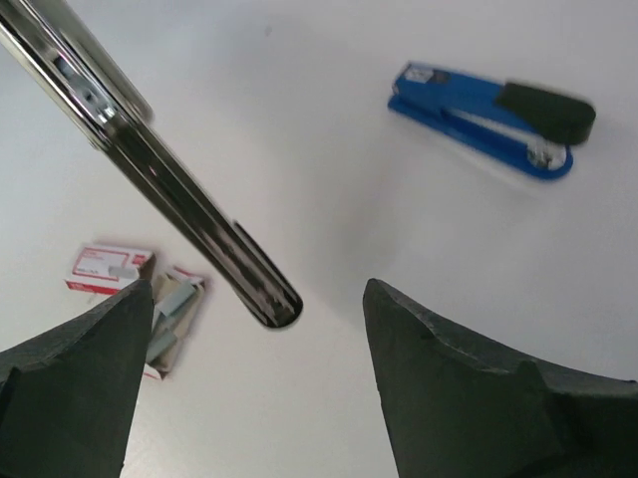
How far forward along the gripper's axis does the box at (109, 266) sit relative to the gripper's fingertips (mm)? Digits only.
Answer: 123
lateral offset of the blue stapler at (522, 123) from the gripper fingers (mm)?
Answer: right 190
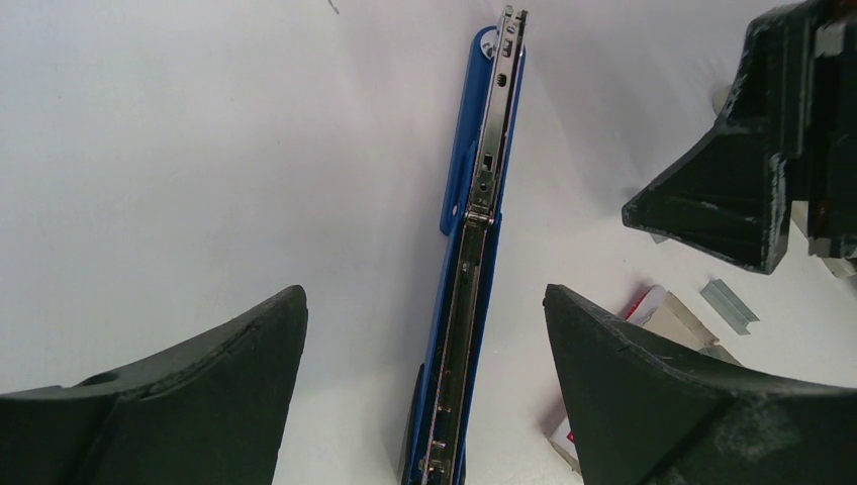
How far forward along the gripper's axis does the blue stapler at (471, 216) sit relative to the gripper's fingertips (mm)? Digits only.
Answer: 73
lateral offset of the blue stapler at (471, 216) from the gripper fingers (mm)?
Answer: right 23
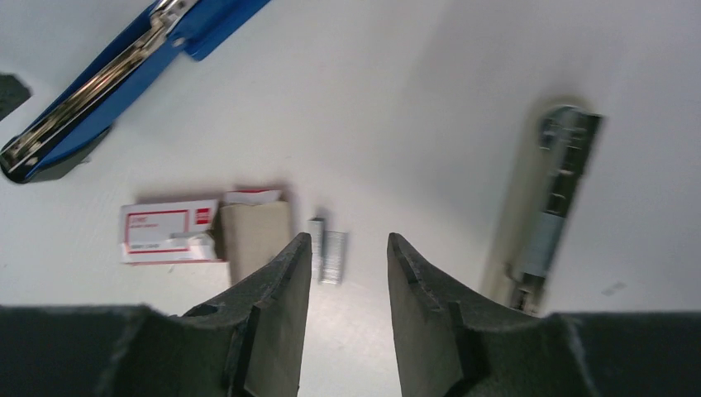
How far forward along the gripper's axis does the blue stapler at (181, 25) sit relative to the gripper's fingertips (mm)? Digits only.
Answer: 122
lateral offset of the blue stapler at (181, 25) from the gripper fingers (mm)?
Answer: left 95
